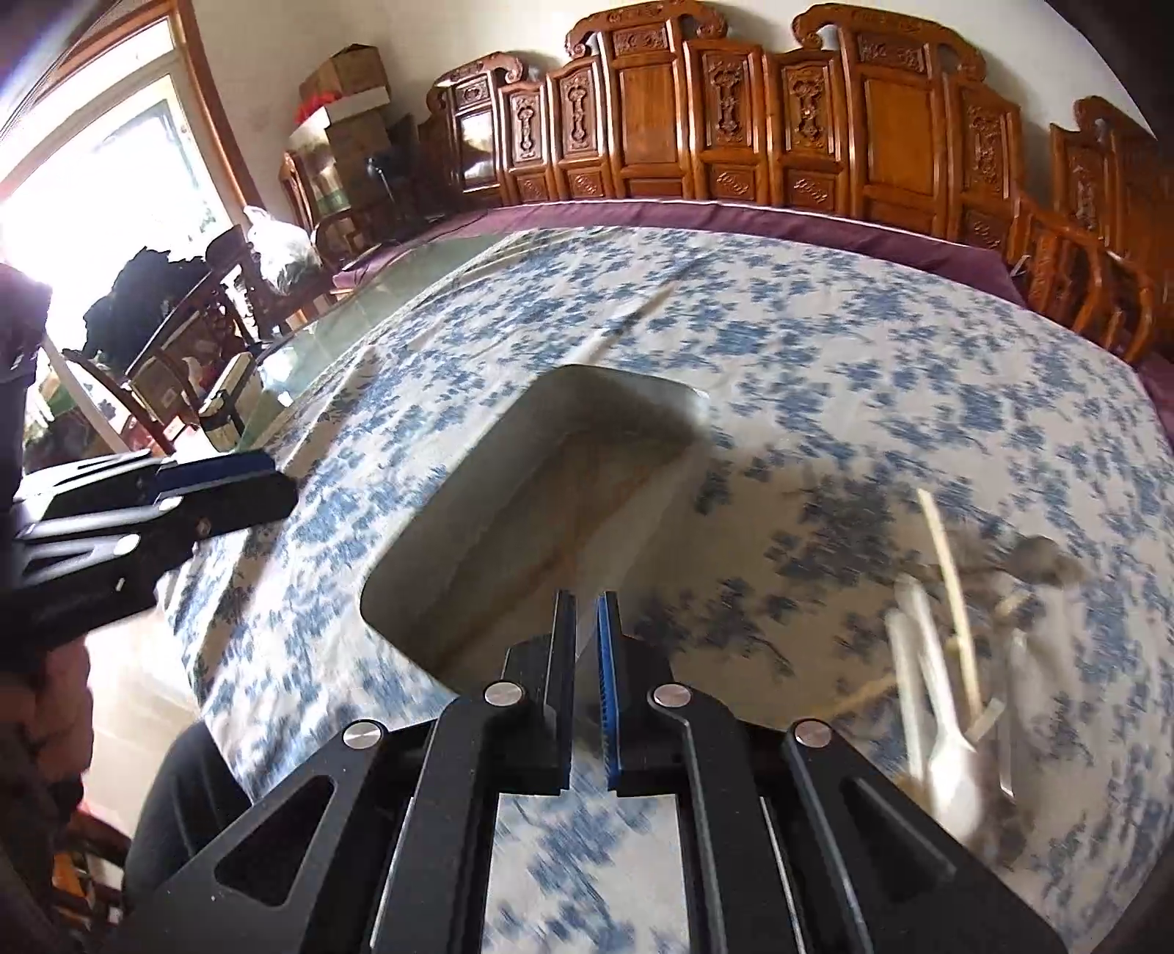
Am I right that the grey metal tray is wider than 200 mm? Return JSON.
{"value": false}

